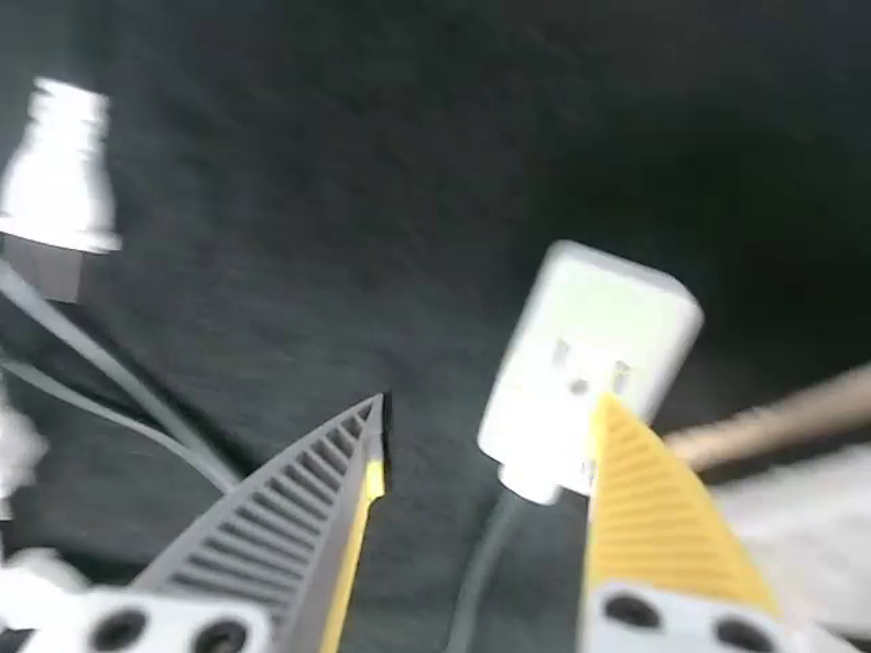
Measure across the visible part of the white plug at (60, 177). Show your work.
Actual size ≈ 4.0 cm
Edges: (60, 82), (60, 246)
Apparent size = 246 - 82 = 164 px
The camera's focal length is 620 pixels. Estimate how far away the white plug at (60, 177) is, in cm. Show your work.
Distance = focal length * actual size / apparent size = 620 * 4.0 / 164 = 15.1 cm
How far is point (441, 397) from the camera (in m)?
0.155
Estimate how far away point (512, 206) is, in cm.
13.7
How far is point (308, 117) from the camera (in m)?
0.138
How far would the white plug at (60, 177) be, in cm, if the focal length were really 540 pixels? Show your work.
Distance = focal length * actual size / apparent size = 540 * 4.0 / 164 = 13.2 cm
